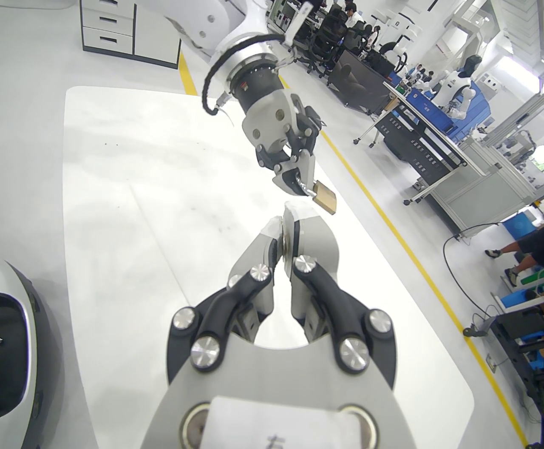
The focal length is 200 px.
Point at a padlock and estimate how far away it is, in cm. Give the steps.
Location: (326, 198)
Opposite edges: (313, 188), (336, 207)
Apparent size = sqrt((336 - 313)^2 + (207 - 188)^2) = 30 px
Real size: about 3.9 cm
Distance from the camera = focal length * real size / apparent size = 200 * 3.9 / 30 = 26.0 cm
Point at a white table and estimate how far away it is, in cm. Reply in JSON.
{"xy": [127, 169], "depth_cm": 36.2}
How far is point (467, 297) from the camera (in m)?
1.843
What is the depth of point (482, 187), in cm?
228.4
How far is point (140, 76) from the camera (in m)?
1.786
